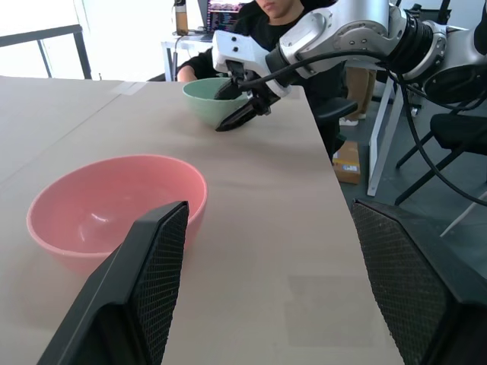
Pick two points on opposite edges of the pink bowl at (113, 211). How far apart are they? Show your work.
Physical size ≈ 13.4 cm
Edges: (31, 235), (206, 186)
Apparent size = √((206 − 31)² + (235 − 186)²) = 182 px
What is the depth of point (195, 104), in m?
0.470
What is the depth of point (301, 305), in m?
0.232
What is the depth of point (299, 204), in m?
0.338
